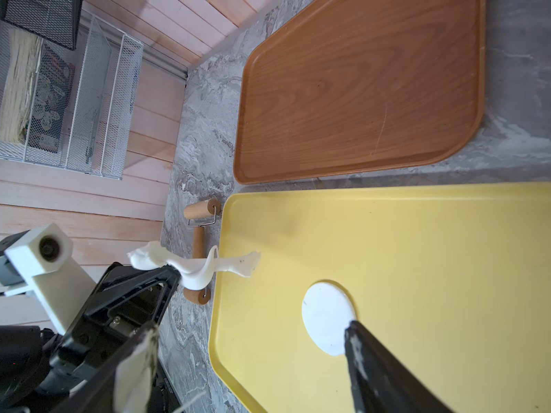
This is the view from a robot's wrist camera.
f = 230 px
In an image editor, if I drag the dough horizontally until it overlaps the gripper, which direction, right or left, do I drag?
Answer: Left.
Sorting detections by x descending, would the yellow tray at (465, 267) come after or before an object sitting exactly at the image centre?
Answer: Before.
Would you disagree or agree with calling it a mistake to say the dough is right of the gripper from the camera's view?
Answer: Disagree.
